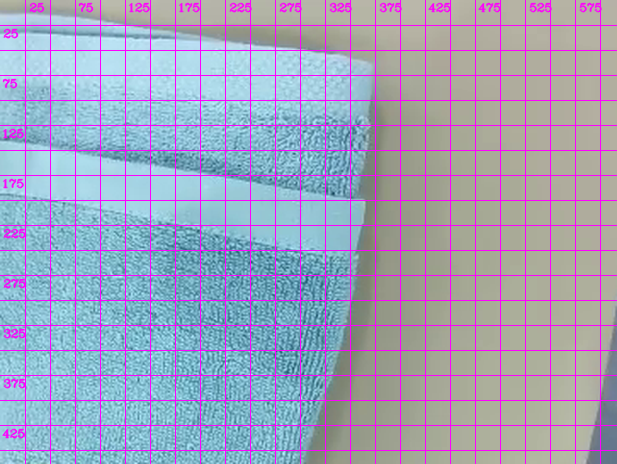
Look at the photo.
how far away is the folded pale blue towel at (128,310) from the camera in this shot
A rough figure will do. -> 0.20 m
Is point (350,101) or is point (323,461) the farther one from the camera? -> Point (323,461)
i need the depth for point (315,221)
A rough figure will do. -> 0.19 m
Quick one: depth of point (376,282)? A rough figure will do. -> 0.22 m
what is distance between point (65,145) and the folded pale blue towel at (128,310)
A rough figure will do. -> 0.06 m
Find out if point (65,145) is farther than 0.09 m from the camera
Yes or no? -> Yes
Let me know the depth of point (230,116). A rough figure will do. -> 0.20 m
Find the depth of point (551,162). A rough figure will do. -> 0.22 m
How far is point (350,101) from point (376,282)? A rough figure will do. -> 0.07 m
